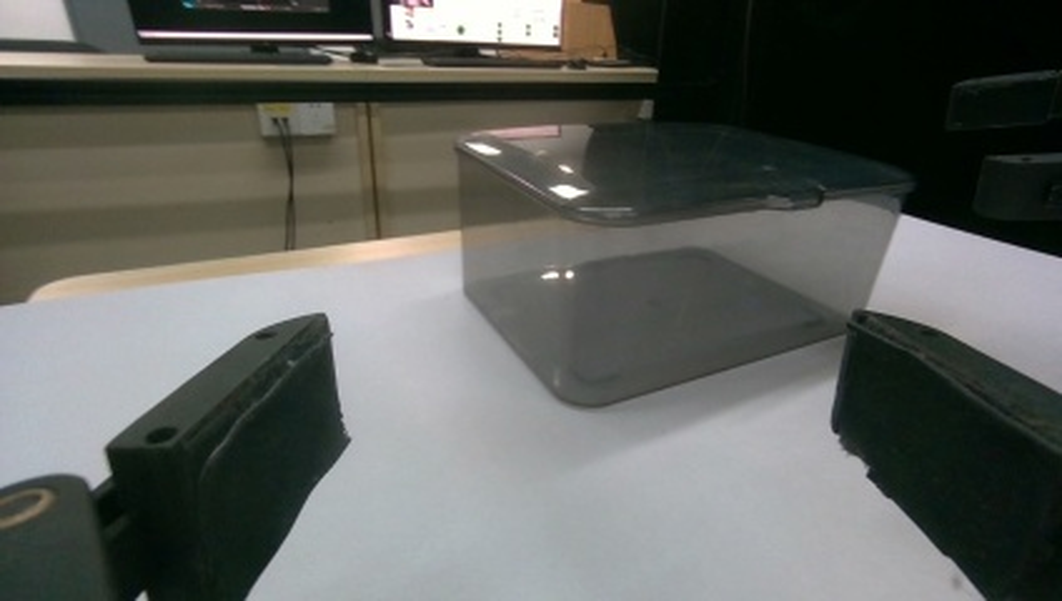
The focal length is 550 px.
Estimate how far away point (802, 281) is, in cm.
29.4
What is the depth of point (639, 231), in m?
0.229
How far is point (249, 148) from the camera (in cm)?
129.0
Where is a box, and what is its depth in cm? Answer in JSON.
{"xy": [677, 251], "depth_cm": 24.3}
